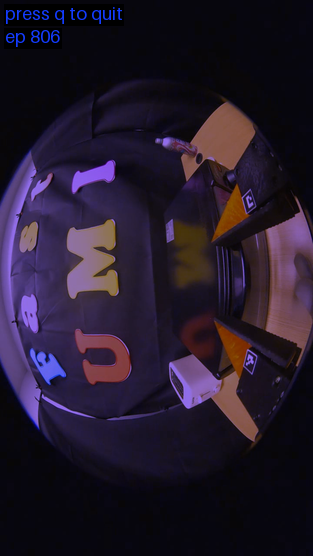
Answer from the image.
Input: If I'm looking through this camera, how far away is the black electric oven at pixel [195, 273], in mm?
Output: 202 millimetres
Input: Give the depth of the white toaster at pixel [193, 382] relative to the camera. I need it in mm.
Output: 329 millimetres
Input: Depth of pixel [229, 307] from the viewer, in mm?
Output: 141 millimetres
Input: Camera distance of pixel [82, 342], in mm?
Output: 504 millimetres
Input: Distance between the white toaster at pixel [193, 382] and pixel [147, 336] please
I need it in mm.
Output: 306 millimetres
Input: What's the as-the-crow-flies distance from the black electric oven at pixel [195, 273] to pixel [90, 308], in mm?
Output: 534 millimetres
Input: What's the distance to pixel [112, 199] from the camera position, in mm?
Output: 533 millimetres
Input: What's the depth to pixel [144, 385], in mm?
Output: 544 millimetres
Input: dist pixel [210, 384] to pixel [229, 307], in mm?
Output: 355 millimetres
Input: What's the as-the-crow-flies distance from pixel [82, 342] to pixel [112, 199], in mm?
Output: 681 millimetres
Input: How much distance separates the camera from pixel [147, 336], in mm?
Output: 567 millimetres
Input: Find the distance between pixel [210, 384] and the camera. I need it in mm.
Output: 314 millimetres
